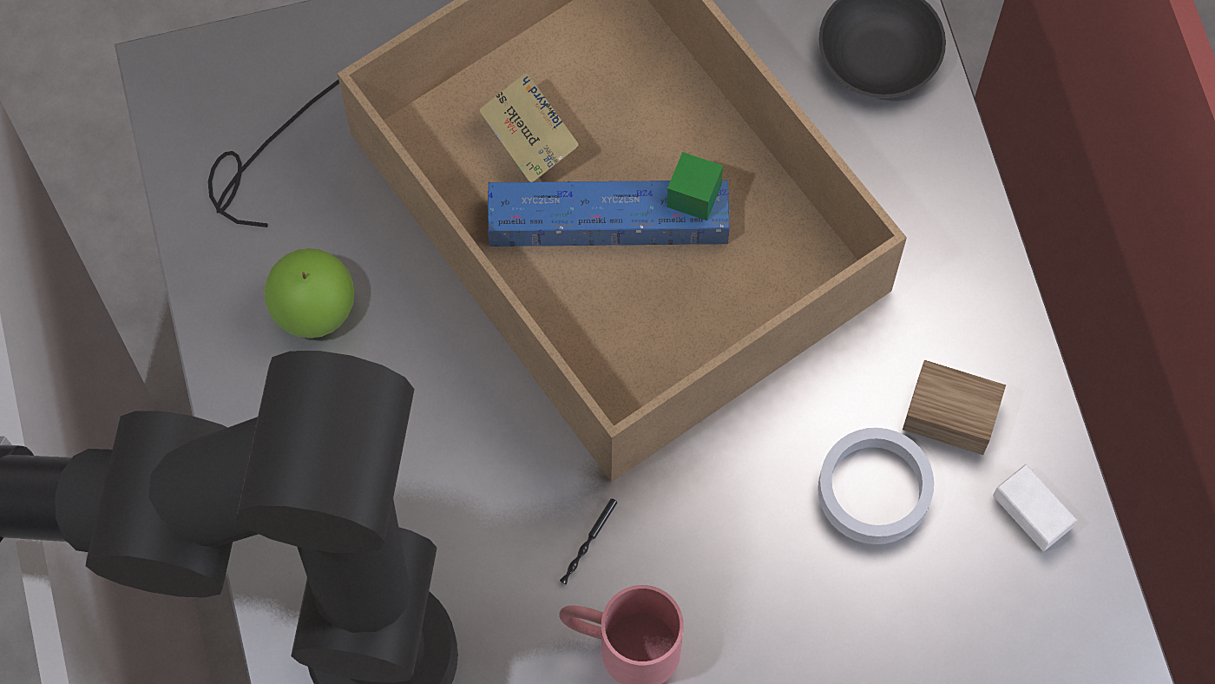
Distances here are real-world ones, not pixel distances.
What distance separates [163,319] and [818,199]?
1239 millimetres

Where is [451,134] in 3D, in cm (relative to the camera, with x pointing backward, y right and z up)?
(-226.4, -13.9, 18.4)

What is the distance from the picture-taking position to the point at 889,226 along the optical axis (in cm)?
210.5

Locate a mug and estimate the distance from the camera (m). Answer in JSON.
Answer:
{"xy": [634, 634], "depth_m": 2.103}

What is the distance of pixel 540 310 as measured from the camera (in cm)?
220.5

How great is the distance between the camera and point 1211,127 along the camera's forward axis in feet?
7.119

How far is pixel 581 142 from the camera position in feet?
7.418

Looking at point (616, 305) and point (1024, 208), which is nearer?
point (616, 305)

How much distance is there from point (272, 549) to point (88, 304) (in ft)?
2.165

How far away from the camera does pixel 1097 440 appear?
276.3cm

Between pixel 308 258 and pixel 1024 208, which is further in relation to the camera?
pixel 1024 208

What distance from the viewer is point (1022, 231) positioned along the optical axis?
2863 millimetres

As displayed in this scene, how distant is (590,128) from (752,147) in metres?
0.146

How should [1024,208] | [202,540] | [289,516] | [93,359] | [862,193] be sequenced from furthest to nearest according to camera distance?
[1024,208], [93,359], [862,193], [202,540], [289,516]

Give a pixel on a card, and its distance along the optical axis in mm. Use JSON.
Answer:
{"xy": [528, 128], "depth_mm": 2218}

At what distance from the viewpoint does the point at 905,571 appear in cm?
212.6

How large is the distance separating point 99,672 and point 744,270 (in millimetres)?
646

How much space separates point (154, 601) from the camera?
2642 millimetres

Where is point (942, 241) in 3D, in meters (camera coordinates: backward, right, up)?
(-2.231, 0.294, 0.088)
